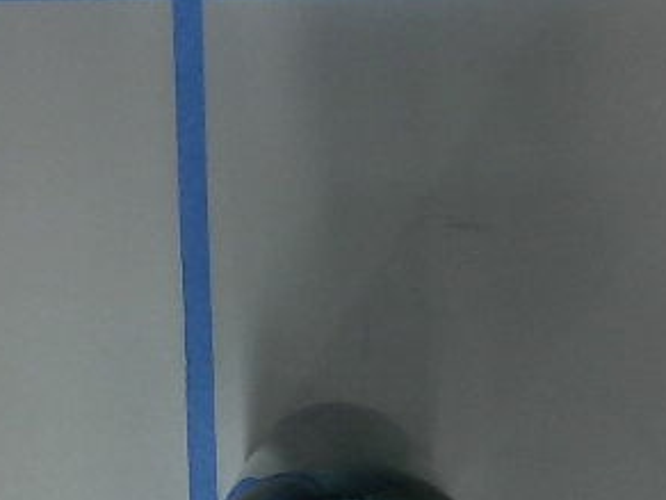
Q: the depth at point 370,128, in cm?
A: 37.4 cm
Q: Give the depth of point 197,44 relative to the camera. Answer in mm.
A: 374 mm
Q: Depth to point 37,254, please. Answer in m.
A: 0.371 m
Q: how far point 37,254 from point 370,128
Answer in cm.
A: 12.4 cm
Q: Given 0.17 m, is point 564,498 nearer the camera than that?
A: No
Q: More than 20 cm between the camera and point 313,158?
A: Yes
